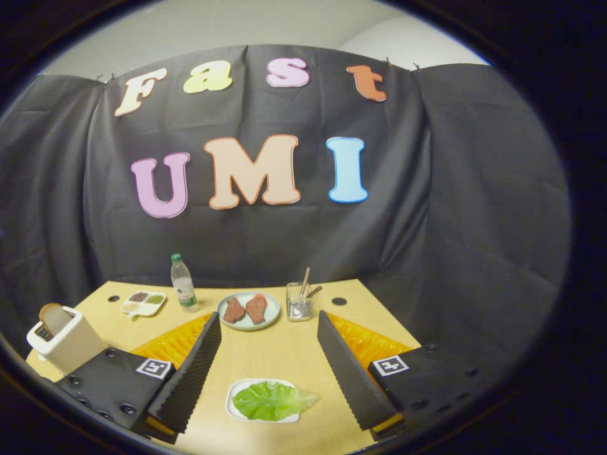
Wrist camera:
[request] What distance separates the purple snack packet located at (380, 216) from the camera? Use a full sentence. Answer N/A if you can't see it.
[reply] N/A
[request] Give a pixel on a square black-and-white marker, and its distance along the optical axis in millimetres. Answer N/A if you can't see it.
[reply] (153, 368), 47 millimeters
